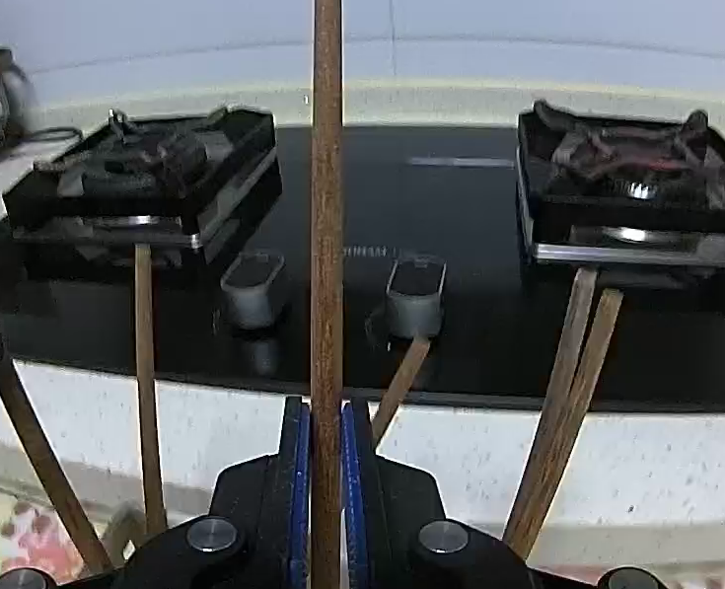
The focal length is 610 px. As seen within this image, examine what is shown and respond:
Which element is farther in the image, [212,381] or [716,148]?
[716,148]

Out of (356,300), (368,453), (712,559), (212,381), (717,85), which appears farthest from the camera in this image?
(717,85)

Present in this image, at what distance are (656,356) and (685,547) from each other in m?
0.12

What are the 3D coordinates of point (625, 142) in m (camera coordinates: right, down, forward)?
(0.233, -0.131, 0.488)

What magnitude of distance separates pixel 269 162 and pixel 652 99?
1.609 ft

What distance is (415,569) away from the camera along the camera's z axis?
78 millimetres

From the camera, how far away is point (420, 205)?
523 millimetres

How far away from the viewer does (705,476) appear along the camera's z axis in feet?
0.86

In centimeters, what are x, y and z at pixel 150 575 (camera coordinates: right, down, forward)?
(-2.7, 3.7, 6.9)

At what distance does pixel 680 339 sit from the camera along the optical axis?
347 mm

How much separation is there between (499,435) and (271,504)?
9.30 inches

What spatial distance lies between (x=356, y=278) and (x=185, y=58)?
1.741 ft

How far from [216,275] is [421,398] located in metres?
0.20

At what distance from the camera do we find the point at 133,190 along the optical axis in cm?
47.5

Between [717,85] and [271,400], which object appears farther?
[717,85]

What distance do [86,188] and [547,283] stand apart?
389mm

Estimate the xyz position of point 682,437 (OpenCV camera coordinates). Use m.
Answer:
(0.172, 0.077, 0.288)

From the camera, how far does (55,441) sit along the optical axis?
0.31 m

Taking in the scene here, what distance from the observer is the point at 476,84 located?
0.73m

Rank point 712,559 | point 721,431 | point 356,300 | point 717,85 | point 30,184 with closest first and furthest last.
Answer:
point 712,559
point 721,431
point 356,300
point 30,184
point 717,85

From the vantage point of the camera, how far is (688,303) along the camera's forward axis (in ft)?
1.24

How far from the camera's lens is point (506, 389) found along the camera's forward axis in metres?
0.33
